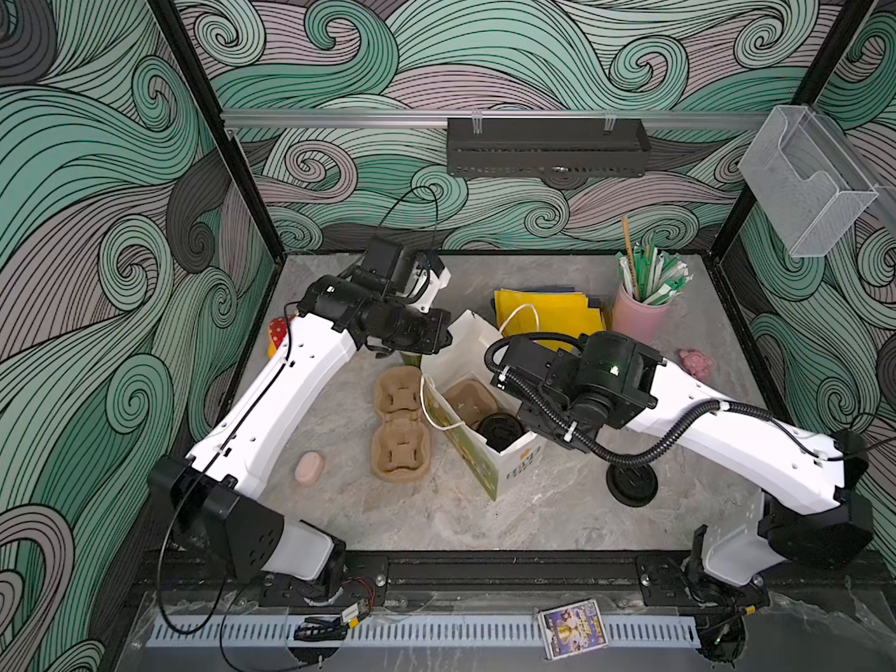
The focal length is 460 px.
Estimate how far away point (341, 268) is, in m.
1.200
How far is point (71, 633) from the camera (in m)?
0.638
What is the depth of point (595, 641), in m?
0.684
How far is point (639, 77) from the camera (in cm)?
91.9
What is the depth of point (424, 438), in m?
0.850
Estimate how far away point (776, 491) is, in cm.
42.2
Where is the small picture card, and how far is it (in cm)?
(569, 629), 69.3 cm
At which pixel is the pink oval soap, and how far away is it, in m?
(309, 466), 0.848 m
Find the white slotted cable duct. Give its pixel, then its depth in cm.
(452, 630), 71.1 cm
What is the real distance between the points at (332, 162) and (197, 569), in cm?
82.7
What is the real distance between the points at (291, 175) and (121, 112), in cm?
39.4
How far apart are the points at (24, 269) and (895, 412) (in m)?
1.279
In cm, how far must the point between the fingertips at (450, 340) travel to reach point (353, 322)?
27.2
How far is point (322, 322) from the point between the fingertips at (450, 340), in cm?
29.0
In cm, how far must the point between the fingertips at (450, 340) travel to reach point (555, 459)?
33.6
